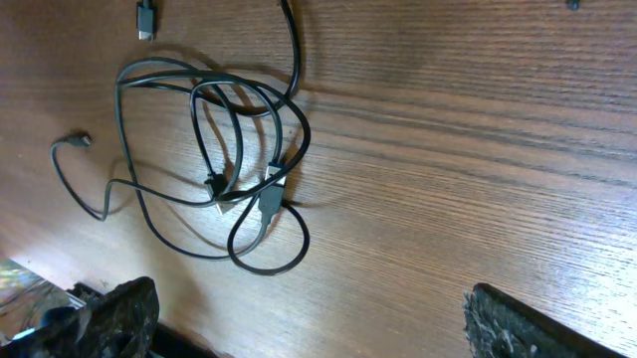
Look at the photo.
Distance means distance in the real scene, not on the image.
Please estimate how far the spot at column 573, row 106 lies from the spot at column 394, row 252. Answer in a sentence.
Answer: I get 11.3 centimeters.
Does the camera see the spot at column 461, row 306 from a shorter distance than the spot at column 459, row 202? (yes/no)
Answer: no
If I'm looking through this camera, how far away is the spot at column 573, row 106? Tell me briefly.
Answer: About 12.0 centimeters from the camera.
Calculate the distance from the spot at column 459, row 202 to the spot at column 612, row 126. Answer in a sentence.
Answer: It's about 6.4 centimeters.
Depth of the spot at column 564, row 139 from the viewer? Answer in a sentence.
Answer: It's roughly 12.6 centimeters from the lens.
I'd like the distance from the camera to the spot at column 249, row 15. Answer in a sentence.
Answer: It's 16.6 centimeters away.
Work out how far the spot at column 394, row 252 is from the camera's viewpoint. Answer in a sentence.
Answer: The spot at column 394, row 252 sits about 19.3 centimeters away.
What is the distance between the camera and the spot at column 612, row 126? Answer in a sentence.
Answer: The camera is 11.8 centimeters from the spot at column 612, row 126.
